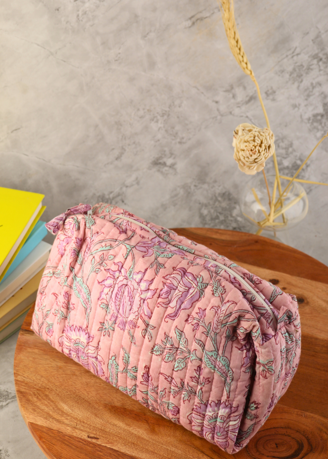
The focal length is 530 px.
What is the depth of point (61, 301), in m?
0.533
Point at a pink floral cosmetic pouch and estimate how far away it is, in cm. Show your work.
Position in the image: (167, 322)
Opposite edges: (48, 227), (281, 394)
Size in the image = sqrt((281 - 48)^2 + (394 - 227)^2) = 287 px
Real size: about 26.3 cm
Distance from the camera = focal length * real size / size in the image = 530 * 26.3 / 287 = 48.6 cm
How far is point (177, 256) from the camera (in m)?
0.495
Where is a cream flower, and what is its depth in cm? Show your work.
Position in the image: (252, 147)
Opposite edges: (251, 175), (253, 124)
Size in the image = sqrt((253 - 251)^2 + (175 - 124)^2) = 51 px
Real size: about 5.4 cm
Distance from the camera = focal length * real size / size in the image = 530 * 5.4 / 51 = 56.1 cm
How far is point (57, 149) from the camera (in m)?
0.740
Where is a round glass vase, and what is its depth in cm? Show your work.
Position in the image: (263, 197)
Opposite edges: (241, 195), (307, 210)
Size in the image = sqrt((307 - 241)^2 + (210 - 195)^2) = 68 px
Real size: about 8.8 cm
Distance from the camera = focal length * real size / size in the image = 530 * 8.8 / 68 = 68.6 cm
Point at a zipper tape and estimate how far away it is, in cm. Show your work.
Position in the image: (212, 261)
Opposite edges: (109, 213), (276, 319)
Size in the image = sqrt((276 - 109)^2 + (319 - 213)^2) = 198 px
Real size: about 18.1 cm
Distance from the camera = focal length * real size / size in the image = 530 * 18.1 / 198 = 48.4 cm
